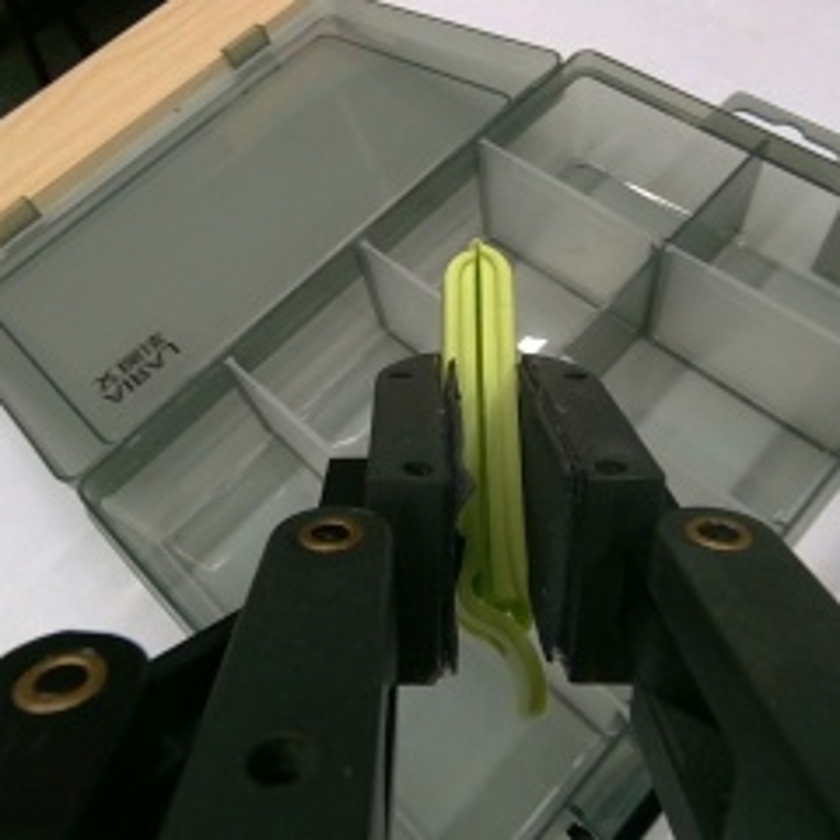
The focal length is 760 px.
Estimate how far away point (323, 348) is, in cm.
23.2
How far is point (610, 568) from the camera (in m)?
0.08
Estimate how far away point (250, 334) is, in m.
0.20
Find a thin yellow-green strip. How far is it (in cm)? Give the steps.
Location: (491, 404)
Edges: (470, 243), (502, 648)
Span in the image = sqrt((502 - 470)^2 + (648 - 243)^2) = 406 px
Actual span ≈ 5.3 cm
Distance = focal length * actual span / span in the image = 760 * 5.3 / 406 = 9.9 cm
